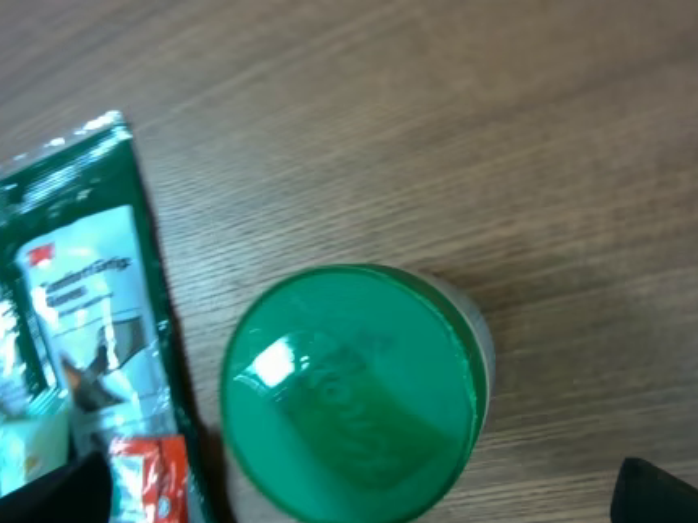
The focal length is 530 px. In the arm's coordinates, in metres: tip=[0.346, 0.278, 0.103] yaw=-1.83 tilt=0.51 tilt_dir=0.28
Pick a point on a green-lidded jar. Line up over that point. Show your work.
Green-lidded jar: at (360, 363)
Where the gripper would land: (392, 443)
Gap right in the picture ≈ -0.008 m
Gap up in the picture ≈ 0.019 m
Picture right, in the arm's axes = (cos(yaw), sin(yaw)) = (cos(-1.83), sin(-1.83)) = (-0.256, -0.967)
Picture up, in the arm's axes = (-sin(yaw), cos(yaw)) = (0.967, -0.256)
Move = gap right · picture right + gap up · picture up = -0.008 · (-0.256, -0.967) + 0.019 · (0.967, -0.256) = (0.020, 0.003) m
New position = tip + move = (0.346, 0.278) + (0.020, 0.003) = (0.366, 0.281) m
Distance to move = √(0.020² + 0.003²) = 0.02022 m
Already lined up (within 0.02 m)? 0.02022 ≥ 0.02, so no
